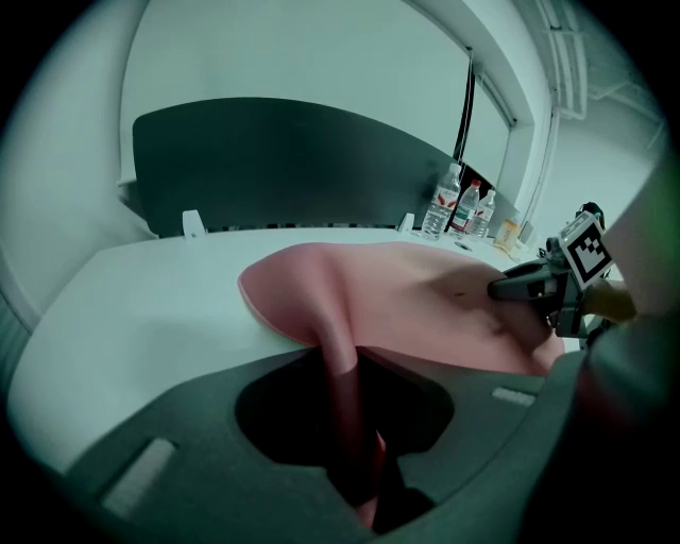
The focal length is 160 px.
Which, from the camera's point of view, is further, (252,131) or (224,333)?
(252,131)

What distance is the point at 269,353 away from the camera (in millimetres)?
133

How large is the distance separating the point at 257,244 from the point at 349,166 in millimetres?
245

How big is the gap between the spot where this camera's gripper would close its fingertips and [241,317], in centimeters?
12.6

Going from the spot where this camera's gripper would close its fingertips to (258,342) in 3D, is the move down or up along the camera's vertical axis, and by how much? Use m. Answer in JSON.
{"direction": "down", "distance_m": 0.019}

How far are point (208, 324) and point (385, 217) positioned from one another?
1.428 feet

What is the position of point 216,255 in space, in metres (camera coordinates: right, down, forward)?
(-0.212, -0.022, 0.235)

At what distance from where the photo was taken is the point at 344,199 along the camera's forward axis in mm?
350

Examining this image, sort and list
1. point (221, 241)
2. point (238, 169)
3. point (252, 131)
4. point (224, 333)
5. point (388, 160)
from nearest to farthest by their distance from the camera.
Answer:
point (224, 333) → point (252, 131) → point (238, 169) → point (221, 241) → point (388, 160)

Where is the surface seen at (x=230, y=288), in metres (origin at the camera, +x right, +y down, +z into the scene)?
(-0.144, 0.026, 0.185)

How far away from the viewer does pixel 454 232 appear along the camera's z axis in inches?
20.50

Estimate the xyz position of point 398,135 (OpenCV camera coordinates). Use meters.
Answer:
(0.131, -0.300, 0.288)

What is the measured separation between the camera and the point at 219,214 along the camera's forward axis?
0.269 metres

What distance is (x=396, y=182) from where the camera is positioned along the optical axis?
0.363 m

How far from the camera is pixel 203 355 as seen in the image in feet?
0.372

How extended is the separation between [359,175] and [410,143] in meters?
0.156

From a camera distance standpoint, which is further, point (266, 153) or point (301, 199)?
point (301, 199)

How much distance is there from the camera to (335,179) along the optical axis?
0.313 m

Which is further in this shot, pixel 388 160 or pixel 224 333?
pixel 388 160

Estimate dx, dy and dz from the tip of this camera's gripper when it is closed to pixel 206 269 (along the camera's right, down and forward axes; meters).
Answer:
(-0.212, -0.052, 0.094)

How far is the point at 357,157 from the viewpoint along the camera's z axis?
0.298 m

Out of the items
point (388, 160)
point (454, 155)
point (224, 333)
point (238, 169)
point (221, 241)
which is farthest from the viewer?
point (454, 155)

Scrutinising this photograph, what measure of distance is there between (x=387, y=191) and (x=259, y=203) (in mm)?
298

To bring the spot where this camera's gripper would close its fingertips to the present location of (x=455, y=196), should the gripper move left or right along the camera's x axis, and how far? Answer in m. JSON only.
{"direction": "right", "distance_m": 0.307}

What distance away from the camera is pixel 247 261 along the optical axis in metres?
0.235

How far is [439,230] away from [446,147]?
0.509m

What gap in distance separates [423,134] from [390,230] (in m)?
0.464
